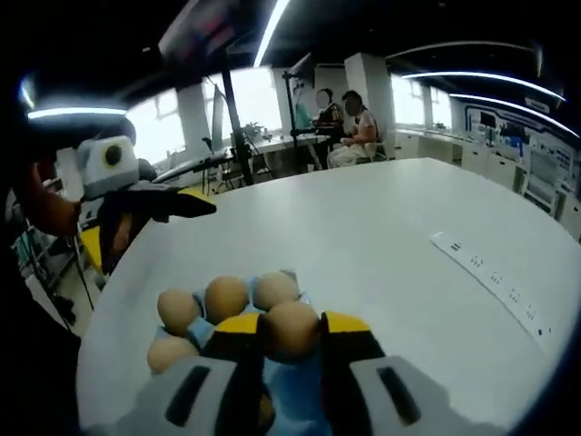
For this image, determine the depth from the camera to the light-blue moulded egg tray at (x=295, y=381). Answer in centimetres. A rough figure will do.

I'd say 9 centimetres.

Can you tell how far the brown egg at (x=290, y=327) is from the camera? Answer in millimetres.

Roughly 102 millimetres from the viewpoint.

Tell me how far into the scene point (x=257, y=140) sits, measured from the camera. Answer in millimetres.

It's 2632 millimetres away.

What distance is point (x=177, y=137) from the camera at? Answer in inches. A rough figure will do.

Close to 130 inches.

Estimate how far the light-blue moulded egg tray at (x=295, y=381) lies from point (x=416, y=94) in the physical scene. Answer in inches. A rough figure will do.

roughly 255 inches

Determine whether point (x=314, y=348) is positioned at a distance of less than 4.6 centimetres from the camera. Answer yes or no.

No.

